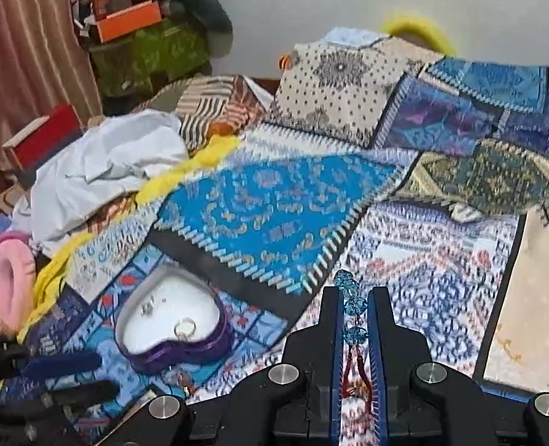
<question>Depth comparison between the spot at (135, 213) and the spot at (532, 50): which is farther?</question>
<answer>the spot at (532, 50)</answer>
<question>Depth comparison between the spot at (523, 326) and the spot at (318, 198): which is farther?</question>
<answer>the spot at (318, 198)</answer>
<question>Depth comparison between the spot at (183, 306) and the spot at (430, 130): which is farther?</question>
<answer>the spot at (430, 130)</answer>
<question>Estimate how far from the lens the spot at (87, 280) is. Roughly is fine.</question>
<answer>45 centimetres</answer>
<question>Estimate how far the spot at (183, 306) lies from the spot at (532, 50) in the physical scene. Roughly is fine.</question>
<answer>144 centimetres</answer>
